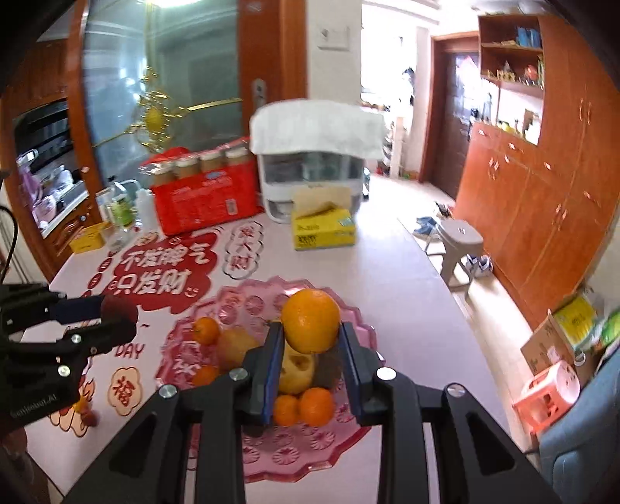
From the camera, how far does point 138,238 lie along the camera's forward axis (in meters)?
0.586

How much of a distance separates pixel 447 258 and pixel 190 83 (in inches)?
56.68

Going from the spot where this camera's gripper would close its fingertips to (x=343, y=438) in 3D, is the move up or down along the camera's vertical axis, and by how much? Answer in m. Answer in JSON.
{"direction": "down", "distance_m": 0.133}

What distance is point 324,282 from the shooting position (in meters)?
0.442

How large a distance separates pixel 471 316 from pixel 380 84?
113.73 inches

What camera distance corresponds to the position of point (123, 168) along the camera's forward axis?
1.956 feet

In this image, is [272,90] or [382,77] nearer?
[272,90]

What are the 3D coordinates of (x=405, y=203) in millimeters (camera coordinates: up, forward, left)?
(674, 2310, -1004)

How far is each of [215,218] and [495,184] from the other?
1861mm

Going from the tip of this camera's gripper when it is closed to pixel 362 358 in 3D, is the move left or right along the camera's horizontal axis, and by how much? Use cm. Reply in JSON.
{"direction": "right", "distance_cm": 1.9}

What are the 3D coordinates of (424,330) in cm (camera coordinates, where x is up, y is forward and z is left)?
(-10.5, 35.1, -18.9)

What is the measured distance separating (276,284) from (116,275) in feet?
1.525

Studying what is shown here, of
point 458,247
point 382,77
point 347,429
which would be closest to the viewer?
point 347,429

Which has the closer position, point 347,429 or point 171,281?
point 347,429

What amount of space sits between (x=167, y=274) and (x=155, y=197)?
0.215m

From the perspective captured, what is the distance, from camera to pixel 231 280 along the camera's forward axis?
45.0 cm

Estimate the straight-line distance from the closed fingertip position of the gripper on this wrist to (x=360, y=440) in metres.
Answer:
0.214

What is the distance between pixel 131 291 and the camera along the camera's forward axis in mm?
422

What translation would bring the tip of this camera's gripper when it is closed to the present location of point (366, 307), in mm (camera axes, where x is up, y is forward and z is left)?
(-33, 265, -94)

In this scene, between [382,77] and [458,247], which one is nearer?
[458,247]

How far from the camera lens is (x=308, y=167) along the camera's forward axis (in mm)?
520

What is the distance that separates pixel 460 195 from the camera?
1.758 metres

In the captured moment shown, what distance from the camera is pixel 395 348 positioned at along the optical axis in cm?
33.1

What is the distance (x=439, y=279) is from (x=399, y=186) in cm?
260.2

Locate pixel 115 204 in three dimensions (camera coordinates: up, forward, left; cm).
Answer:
(20.3, 55.5, 63.4)

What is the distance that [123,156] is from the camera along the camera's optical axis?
568mm

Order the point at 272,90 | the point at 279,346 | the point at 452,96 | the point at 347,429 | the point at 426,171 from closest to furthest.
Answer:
1. the point at 279,346
2. the point at 347,429
3. the point at 272,90
4. the point at 452,96
5. the point at 426,171
